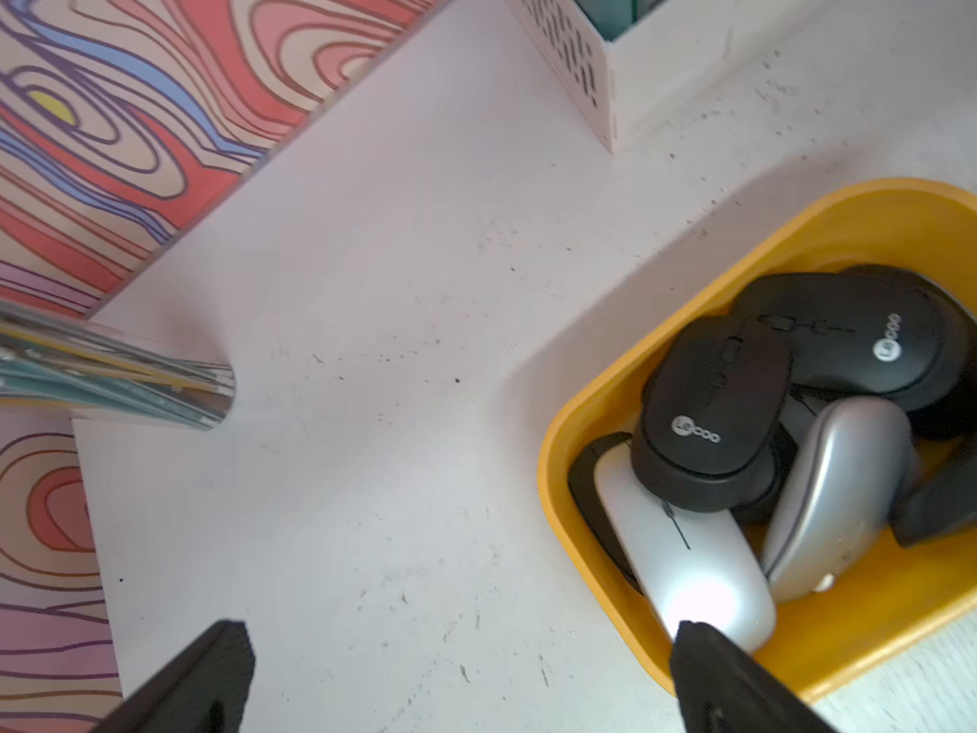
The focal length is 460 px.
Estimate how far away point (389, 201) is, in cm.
40.0
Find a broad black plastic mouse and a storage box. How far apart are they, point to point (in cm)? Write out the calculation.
Broad black plastic mouse: pixel (707, 426), depth: about 22.0 cm
Storage box: pixel (924, 227), depth: about 23.5 cm
Gap in the image plane: about 15.3 cm
Depth gap = 23.5 - 22.0 = 1.5 cm
Distance = sqrt(gap in the image plane^2 + depth gap^2) = sqrt(15.3^2 + 1.5^2) = 15.4 cm
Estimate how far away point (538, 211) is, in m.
0.349
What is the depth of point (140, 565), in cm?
43.8
